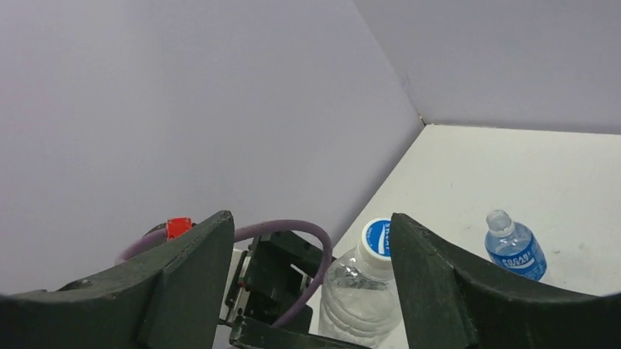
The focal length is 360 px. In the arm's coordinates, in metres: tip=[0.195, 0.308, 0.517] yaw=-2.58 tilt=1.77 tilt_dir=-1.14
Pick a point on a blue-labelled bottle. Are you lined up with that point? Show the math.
Blue-labelled bottle: pixel (516, 249)
Going straight down, the gripper lands: below the picture
Offset right in the picture ≈ 0.077 m
Offset up in the picture ≈ 0.198 m
Picture right, in the arm's axes = (cos(yaw), sin(yaw)) = (cos(-2.58), sin(-2.58)) = (-0.846, -0.533)
Picture up, in the arm's axes = (-sin(yaw), cos(yaw)) = (0.533, -0.846)
Move = offset right * picture right + offset up * picture up = 0.077 * (-0.846, -0.533) + 0.198 * (0.533, -0.846) = (0.040, -0.209) m
New position = tip + move = (0.195, 0.308) + (0.040, -0.209) = (0.235, 0.099) m
Distance to move = sqrt(0.040^2 + (-0.209)^2) = 0.213 m
Lined up (within 0.02 m)? 0.213 >= 0.02, so no
